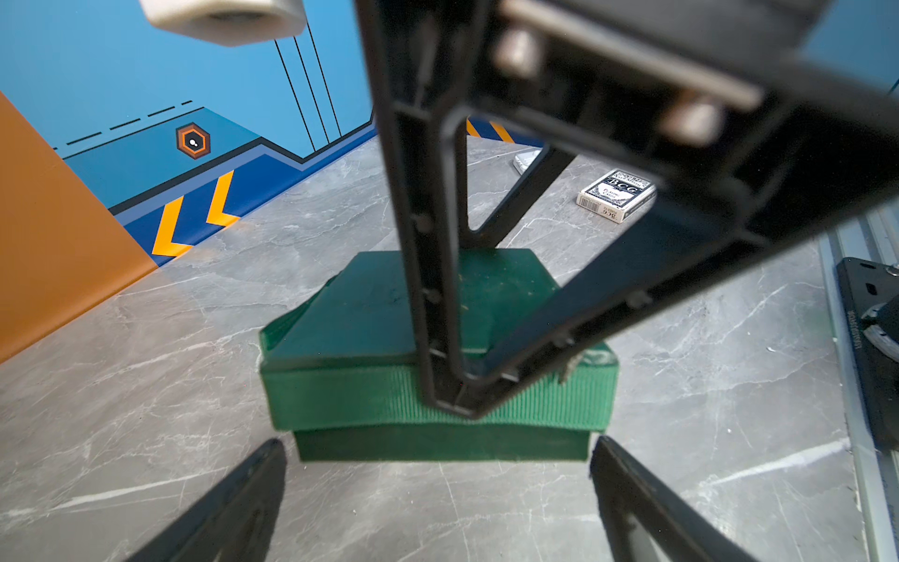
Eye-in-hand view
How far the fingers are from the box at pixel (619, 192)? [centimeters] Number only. 44.1
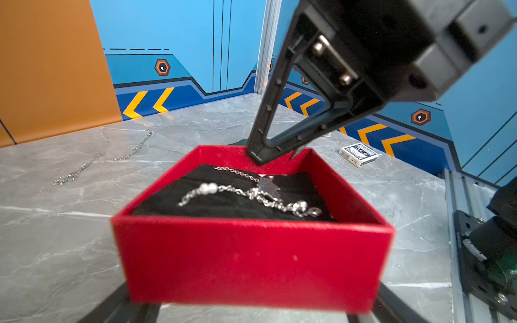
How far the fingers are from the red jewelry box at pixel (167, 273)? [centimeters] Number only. 5.0
